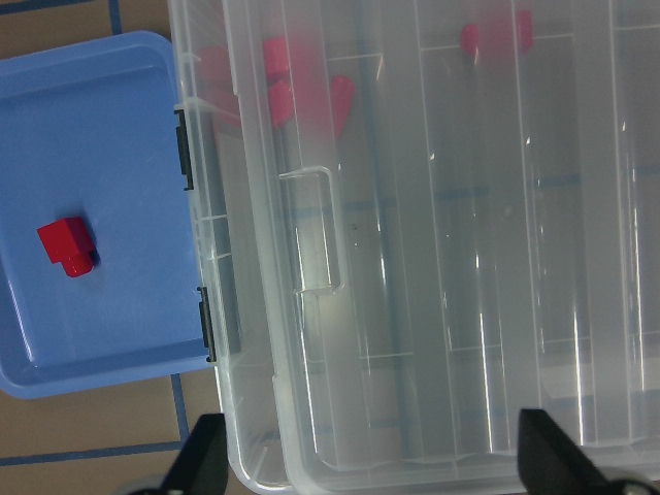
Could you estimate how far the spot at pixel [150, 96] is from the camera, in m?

Close to 0.468 m.

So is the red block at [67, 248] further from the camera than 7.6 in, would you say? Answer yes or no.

yes

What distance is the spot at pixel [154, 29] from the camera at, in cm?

The camera is 46.3 cm from the spot at pixel [154, 29].

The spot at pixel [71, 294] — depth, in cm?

Its depth is about 49.8 cm.

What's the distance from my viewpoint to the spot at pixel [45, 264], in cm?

Depth: 49.5 cm.

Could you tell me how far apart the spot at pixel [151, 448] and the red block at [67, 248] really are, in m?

It comes to 0.225 m.

